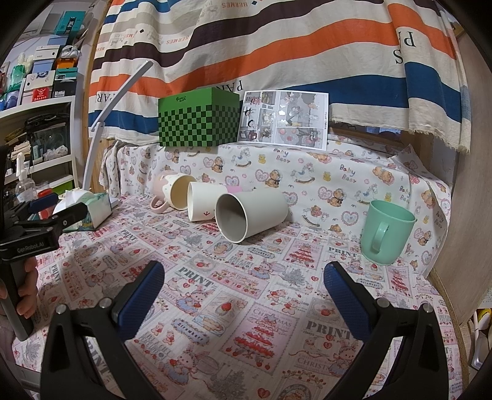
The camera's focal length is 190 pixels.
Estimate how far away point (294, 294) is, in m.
0.21
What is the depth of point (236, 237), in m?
0.33
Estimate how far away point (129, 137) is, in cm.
50.3
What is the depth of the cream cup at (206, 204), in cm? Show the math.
Physical span ≈ 7.2 cm
Opposite edges: (205, 220), (208, 183)
Span in the image = √((208 - 205)² + (220 - 183)²) = 37 px
Depth = focal length · physical span / span in the image = 190 · 7.2 / 37 = 37.0 cm
